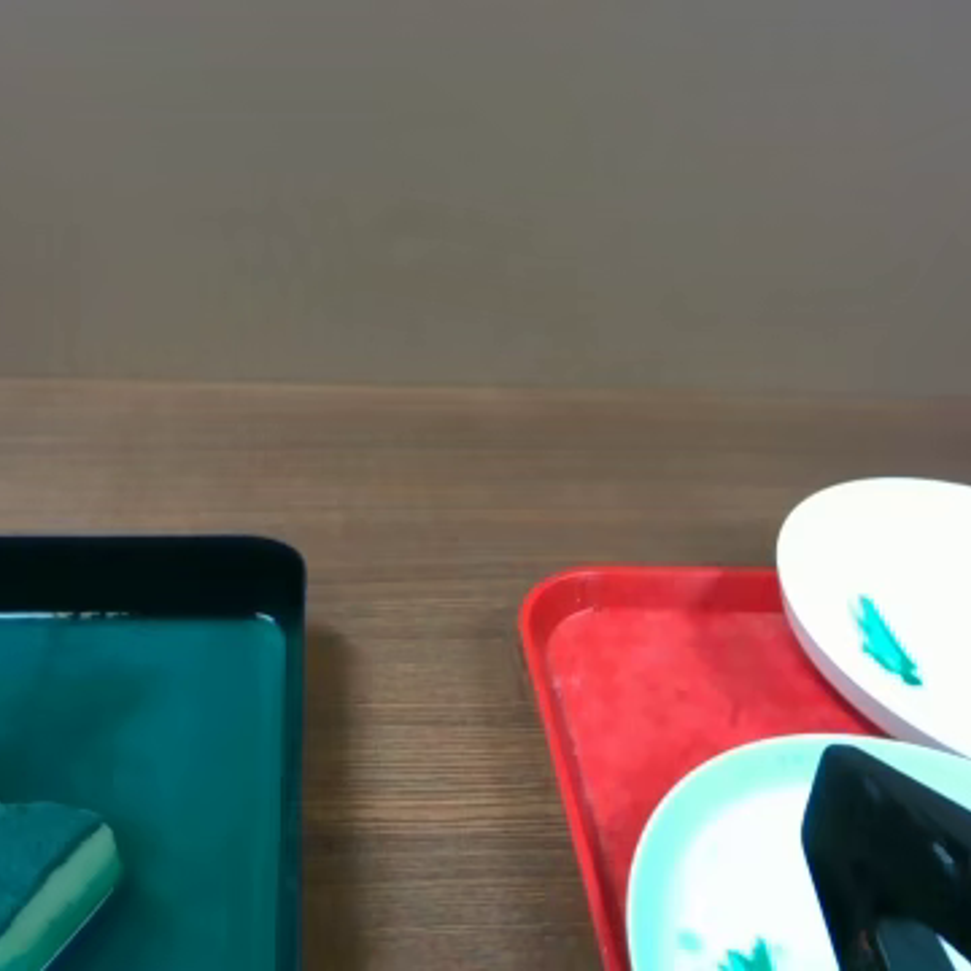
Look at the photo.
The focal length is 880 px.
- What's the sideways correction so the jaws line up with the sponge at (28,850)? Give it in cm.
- left: 9.6 cm
